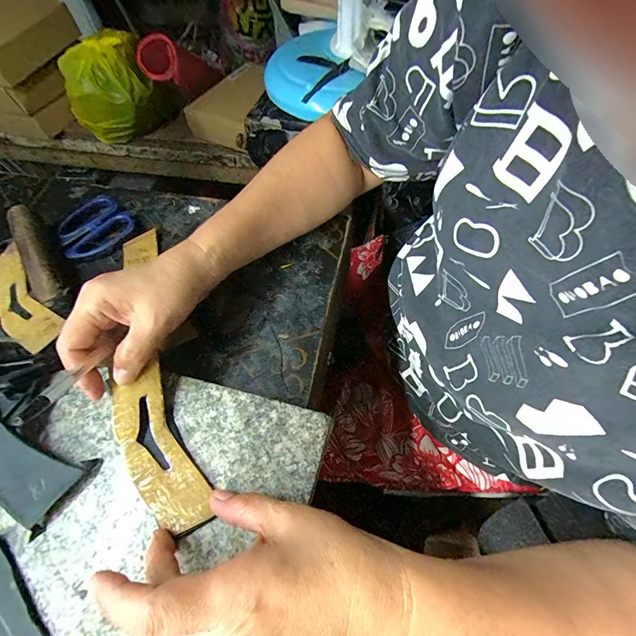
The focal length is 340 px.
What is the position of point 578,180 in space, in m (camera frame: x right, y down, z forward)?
(0.123, -0.065, 0.160)

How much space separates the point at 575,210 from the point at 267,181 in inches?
9.10

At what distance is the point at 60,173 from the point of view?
1.137m

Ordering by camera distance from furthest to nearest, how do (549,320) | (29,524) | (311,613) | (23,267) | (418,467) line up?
(418,467), (23,267), (29,524), (549,320), (311,613)

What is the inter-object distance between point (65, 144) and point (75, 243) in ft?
3.054

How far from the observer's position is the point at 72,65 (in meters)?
0.794

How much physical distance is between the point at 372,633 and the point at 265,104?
73.7 centimetres

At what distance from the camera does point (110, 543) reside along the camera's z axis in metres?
0.216

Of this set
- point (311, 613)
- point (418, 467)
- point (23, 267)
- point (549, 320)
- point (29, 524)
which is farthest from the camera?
point (418, 467)

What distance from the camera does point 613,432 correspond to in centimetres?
16.6

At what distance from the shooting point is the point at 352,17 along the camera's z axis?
586mm

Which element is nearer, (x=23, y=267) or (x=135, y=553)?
(x=135, y=553)

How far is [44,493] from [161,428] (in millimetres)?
81

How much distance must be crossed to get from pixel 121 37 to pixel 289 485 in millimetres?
1051

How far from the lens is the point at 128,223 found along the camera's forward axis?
37.8 cm

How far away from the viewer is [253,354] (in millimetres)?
295

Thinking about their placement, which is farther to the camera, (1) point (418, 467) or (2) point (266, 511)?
(1) point (418, 467)

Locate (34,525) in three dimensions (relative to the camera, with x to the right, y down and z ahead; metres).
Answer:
(-0.184, 0.134, 0.219)

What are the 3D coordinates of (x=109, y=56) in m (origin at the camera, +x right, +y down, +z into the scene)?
(-0.467, -0.587, 0.757)

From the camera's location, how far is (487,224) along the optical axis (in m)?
0.215

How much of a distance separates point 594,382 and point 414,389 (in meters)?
0.223

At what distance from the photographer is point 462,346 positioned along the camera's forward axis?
27.4 cm
